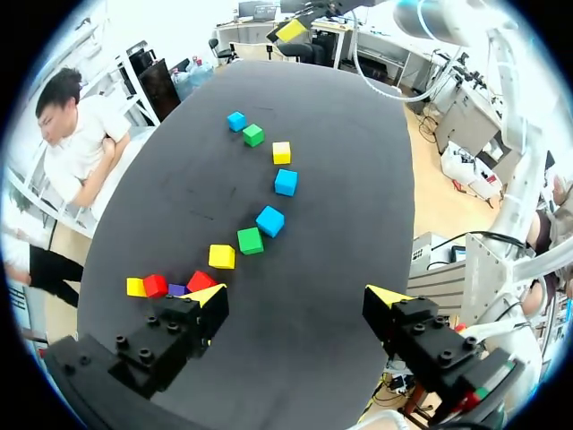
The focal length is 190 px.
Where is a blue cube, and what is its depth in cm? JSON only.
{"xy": [271, 219], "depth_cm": 26.7}
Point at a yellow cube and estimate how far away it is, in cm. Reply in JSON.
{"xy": [221, 254], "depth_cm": 24.5}
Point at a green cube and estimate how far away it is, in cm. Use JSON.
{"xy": [249, 237], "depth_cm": 25.7}
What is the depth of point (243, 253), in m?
0.277
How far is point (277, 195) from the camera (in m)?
0.317
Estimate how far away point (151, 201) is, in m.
0.305
